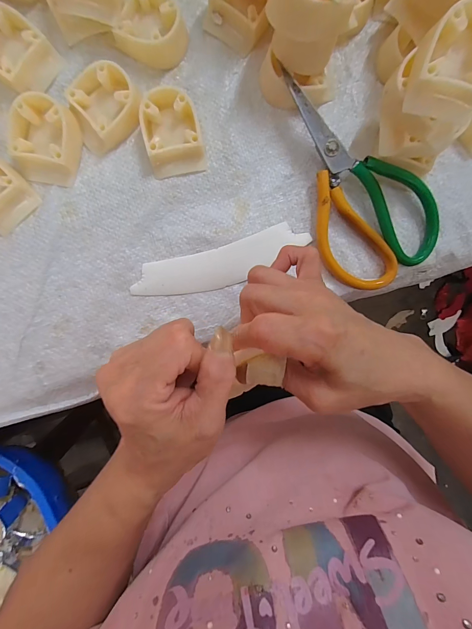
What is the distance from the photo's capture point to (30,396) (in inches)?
10.17

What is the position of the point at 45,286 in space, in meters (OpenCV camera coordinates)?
(-0.160, -0.024, 0.255)

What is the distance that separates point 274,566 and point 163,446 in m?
0.10

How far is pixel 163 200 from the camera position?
0.852 ft

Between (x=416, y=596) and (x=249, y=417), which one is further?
(x=249, y=417)

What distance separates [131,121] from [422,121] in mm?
221

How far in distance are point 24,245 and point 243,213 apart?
0.607 feet

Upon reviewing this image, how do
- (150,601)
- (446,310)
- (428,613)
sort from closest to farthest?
(428,613) < (150,601) < (446,310)

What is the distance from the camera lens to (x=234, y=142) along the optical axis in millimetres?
259

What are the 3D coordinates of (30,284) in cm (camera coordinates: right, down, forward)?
(-17.1, -2.5, 25.4)

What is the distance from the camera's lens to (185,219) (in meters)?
0.26

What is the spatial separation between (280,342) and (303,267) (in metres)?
0.08

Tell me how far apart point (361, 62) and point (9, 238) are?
0.34m

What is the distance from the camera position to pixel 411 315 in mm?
1007

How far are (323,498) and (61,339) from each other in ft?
0.79

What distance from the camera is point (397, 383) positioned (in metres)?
0.18

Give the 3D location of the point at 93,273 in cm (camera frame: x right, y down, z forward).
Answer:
(-12.1, -3.5, 25.8)

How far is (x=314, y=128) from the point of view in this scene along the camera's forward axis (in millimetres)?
243

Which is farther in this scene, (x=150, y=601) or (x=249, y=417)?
(x=249, y=417)

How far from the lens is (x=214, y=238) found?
26.0 cm

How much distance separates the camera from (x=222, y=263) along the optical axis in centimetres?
26.2

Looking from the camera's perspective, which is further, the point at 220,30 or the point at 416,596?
the point at 220,30

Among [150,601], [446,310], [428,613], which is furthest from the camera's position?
[446,310]
